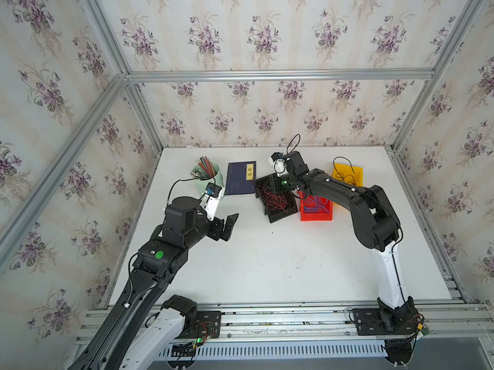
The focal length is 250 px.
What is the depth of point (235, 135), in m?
1.223
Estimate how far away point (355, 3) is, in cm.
81.9
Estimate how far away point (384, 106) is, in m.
1.118
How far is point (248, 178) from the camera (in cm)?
109.3
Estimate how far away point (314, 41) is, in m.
0.904
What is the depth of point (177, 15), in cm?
83.6
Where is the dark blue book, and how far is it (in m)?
(241, 177), 1.095 m
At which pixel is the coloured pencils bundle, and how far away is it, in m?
(204, 169), 0.977 m
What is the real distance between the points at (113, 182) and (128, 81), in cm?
38.6
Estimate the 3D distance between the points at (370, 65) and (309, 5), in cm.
33.2
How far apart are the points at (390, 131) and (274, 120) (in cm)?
57.3
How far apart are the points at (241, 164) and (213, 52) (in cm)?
47.9
